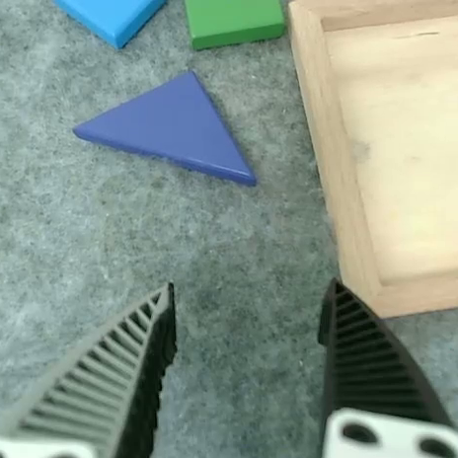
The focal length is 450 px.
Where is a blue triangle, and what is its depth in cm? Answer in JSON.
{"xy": [168, 129], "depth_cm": 12.7}
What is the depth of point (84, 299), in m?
0.120
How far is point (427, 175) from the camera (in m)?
0.129
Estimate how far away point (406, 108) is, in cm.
13.4
